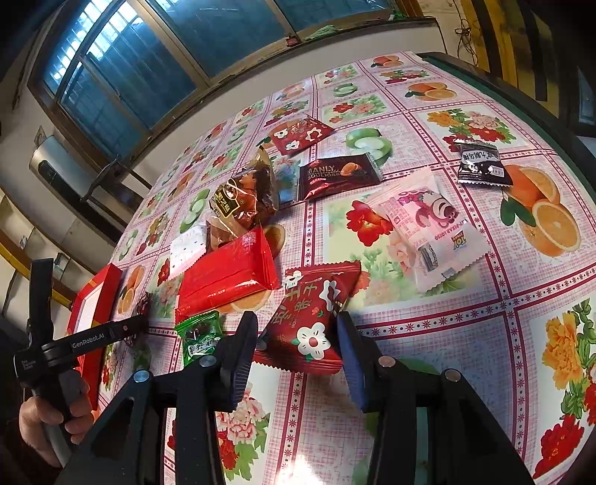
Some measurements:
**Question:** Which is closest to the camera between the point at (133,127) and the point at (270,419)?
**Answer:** The point at (270,419)

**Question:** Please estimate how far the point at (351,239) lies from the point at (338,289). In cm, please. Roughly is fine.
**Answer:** 4 centimetres

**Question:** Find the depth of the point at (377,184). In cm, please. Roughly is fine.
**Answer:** 17 centimetres

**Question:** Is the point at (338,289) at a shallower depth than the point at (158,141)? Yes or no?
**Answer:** Yes

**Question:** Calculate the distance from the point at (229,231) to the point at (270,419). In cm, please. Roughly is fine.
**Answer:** 16 centimetres

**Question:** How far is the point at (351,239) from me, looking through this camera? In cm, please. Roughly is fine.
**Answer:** 16 centimetres

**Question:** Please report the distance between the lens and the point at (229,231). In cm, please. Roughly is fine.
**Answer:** 21 centimetres

